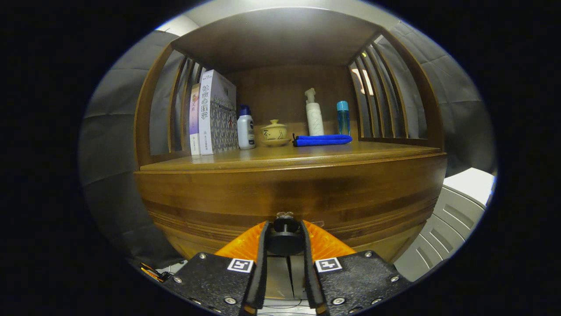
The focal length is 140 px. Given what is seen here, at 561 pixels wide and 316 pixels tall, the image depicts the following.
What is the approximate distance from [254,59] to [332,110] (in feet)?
1.161

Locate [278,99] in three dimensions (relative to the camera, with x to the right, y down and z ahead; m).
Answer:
(-0.021, -0.259, 0.459)

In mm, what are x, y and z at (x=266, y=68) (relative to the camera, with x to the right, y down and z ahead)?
(-70, -420, 434)

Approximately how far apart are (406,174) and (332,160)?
114 mm

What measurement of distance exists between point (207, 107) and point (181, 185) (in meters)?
0.216

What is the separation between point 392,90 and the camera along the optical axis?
0.226 meters

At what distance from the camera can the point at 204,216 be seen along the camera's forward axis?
16.6cm

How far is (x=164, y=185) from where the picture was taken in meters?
0.164

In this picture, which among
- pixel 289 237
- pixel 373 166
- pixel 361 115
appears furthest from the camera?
pixel 361 115

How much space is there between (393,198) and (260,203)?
173 mm

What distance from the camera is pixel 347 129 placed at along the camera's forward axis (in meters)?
0.383

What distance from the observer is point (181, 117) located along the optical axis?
0.286 metres

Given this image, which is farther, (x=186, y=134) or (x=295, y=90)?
(x=295, y=90)

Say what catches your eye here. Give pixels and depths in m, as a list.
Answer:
- small round black drawer knob (285, 239): 0.116 m
- wooden countertop (306, 156): 0.159 m

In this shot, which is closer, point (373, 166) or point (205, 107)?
point (373, 166)

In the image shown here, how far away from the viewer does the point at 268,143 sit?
0.379 metres

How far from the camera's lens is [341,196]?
15.0cm

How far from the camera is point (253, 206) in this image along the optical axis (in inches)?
6.20
